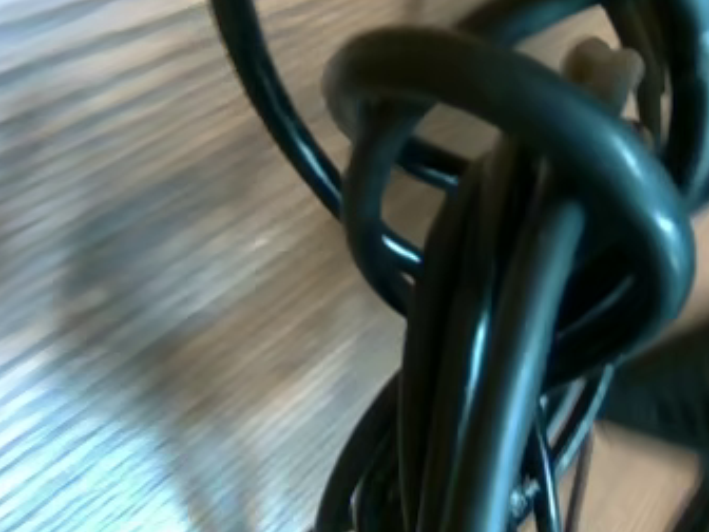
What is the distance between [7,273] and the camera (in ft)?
0.381

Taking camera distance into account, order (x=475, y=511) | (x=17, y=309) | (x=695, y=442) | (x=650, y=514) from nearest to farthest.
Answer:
(x=475, y=511), (x=17, y=309), (x=695, y=442), (x=650, y=514)

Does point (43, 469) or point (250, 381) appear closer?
point (43, 469)

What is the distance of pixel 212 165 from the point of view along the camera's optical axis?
0.444 feet

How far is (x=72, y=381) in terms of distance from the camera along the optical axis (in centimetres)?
12.5

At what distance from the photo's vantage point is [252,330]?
5.80 inches

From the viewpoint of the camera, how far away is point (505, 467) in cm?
6.2

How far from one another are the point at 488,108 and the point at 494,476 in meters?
0.034

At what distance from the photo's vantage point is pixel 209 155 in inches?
5.30

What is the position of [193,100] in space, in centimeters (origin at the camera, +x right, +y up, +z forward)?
(-2.8, 3.0, 13.1)

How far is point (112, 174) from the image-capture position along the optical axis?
0.124 metres

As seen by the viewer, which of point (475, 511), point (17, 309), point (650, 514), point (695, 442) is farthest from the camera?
point (650, 514)

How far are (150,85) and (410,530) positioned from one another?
0.088 meters

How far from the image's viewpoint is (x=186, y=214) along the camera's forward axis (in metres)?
0.134

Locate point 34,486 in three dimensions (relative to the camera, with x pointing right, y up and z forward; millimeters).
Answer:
(-54, -38, 124)

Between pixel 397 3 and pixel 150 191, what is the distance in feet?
0.233

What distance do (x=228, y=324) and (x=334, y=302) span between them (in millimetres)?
27

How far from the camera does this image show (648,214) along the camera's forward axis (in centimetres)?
6.1

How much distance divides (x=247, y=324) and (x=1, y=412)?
4.6cm

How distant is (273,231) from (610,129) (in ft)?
0.316

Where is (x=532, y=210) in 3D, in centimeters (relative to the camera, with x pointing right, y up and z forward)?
(1.7, 0.5, 6.6)

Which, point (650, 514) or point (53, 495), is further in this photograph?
point (650, 514)
